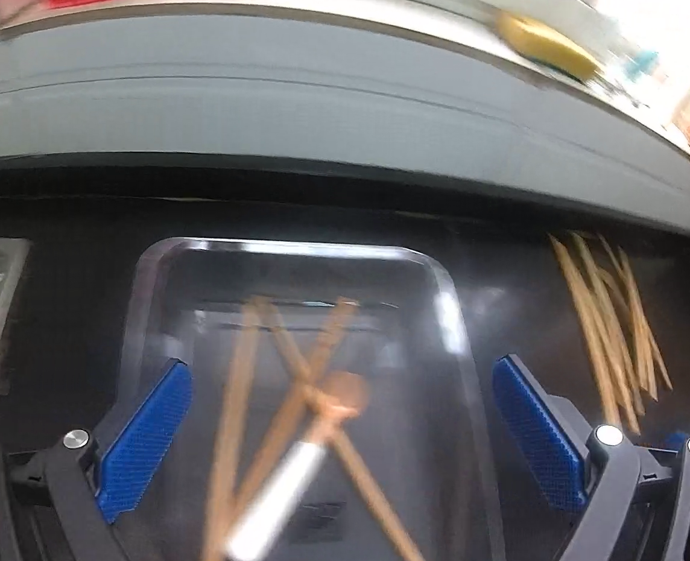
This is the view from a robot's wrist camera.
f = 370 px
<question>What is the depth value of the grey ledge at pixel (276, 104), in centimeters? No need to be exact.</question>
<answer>About 25 cm.</answer>
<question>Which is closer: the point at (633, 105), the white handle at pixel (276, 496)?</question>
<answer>The white handle at pixel (276, 496).</answer>
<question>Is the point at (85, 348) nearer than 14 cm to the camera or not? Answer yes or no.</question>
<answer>No.</answer>
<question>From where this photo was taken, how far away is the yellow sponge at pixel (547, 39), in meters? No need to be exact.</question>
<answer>About 0.22 m.</answer>
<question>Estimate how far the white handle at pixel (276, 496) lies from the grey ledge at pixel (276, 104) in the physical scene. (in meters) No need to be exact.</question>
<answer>About 0.27 m.</answer>
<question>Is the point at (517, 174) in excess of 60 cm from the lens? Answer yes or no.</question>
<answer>No.</answer>
